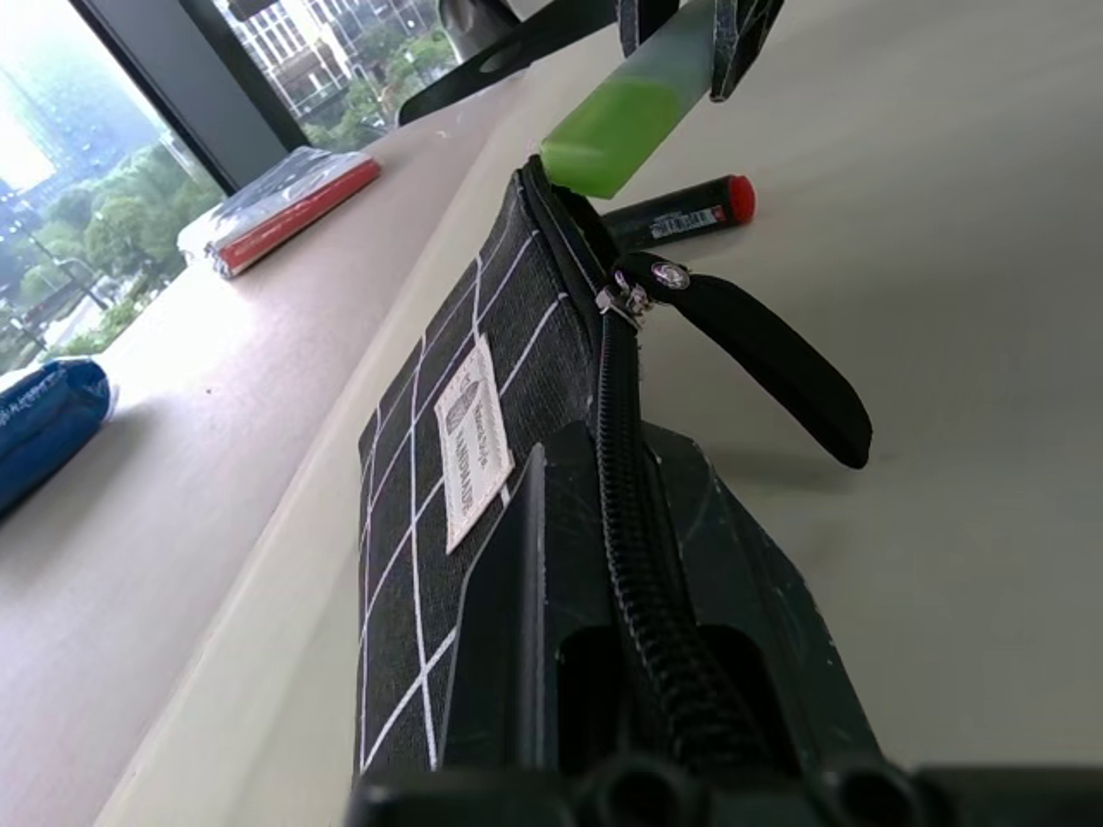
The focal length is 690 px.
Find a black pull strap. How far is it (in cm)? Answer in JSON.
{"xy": [771, 352], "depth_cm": 11.7}
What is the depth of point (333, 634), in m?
0.201
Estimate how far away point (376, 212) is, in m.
0.506
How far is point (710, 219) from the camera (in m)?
0.246
